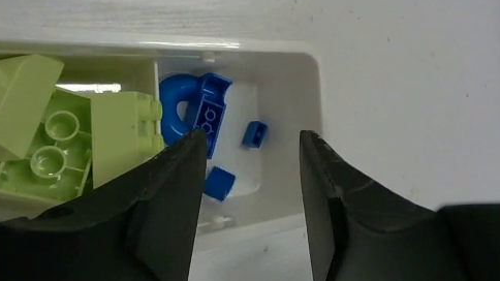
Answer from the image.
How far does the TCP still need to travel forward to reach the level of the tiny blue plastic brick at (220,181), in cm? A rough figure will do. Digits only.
3

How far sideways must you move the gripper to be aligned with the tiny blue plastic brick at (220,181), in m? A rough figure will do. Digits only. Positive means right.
-0.03

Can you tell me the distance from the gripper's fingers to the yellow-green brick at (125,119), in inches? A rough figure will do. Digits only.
2

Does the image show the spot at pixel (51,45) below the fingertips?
no

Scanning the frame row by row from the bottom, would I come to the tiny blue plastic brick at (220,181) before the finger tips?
yes

